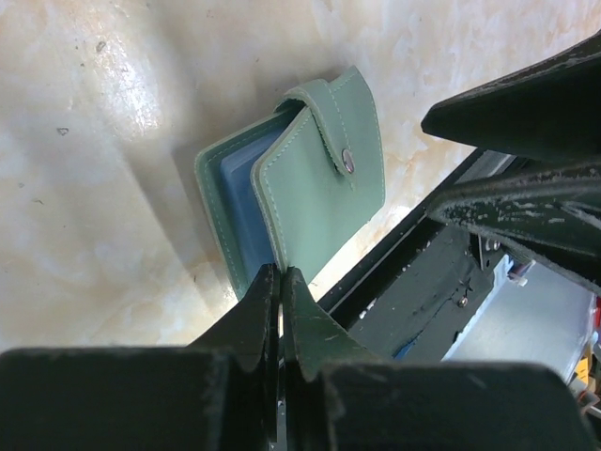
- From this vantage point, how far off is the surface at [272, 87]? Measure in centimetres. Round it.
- 17 centimetres
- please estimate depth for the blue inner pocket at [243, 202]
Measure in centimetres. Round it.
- 14 centimetres
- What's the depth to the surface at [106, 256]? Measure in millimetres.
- 137 millimetres
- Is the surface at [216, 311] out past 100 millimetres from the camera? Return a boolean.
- true
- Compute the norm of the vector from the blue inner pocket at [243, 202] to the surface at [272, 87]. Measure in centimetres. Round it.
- 6 centimetres
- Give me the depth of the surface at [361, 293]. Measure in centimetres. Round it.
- 26 centimetres
